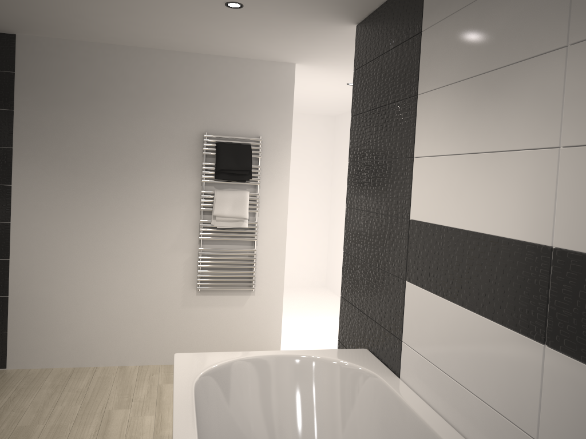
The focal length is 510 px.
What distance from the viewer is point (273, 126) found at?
13.8 ft

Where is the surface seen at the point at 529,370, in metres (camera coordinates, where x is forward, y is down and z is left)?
(1.50, 0.50, -0.70)

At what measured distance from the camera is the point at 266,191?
4235 mm

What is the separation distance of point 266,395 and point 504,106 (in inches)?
66.8

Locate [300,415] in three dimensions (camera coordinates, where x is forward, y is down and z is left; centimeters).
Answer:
(244, 103, -4)

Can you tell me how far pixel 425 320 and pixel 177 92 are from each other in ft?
9.11

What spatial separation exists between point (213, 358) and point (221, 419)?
0.29m

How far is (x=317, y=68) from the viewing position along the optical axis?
14.4ft

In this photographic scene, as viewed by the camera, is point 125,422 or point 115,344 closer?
point 125,422

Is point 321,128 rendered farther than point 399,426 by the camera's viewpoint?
Yes

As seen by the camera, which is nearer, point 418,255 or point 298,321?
point 418,255

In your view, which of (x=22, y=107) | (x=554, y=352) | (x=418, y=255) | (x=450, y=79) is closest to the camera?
(x=554, y=352)

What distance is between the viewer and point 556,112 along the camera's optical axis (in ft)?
4.69

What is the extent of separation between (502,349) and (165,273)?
9.84ft

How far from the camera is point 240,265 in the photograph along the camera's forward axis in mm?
4184

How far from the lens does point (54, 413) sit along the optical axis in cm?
321

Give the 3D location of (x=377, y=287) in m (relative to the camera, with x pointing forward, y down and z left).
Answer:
(2.62, 0.44, -0.44)

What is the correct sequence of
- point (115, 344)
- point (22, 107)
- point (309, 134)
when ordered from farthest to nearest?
point (309, 134) > point (115, 344) > point (22, 107)

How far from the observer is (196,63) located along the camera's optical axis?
405 cm

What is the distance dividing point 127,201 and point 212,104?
40.3 inches

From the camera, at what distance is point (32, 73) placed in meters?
3.79

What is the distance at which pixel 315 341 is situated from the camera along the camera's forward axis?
16.2ft

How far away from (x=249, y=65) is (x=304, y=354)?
250cm
